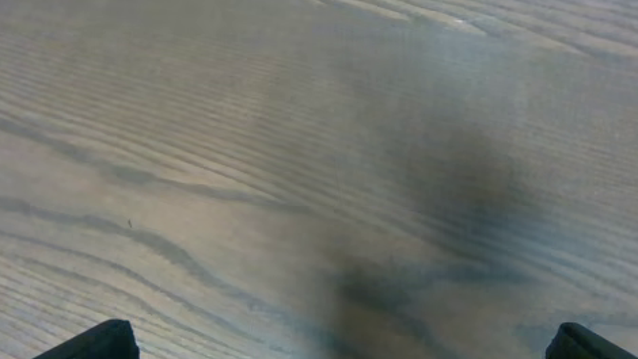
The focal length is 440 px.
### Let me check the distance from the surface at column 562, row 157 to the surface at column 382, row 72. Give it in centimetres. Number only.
14.2

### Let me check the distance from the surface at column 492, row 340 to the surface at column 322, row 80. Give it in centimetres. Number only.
21.7

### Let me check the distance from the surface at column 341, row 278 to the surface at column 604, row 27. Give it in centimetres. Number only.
28.0

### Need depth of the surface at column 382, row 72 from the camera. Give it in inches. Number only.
13.3

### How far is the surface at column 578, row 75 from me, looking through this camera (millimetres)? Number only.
315

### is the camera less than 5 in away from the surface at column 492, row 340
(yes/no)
No

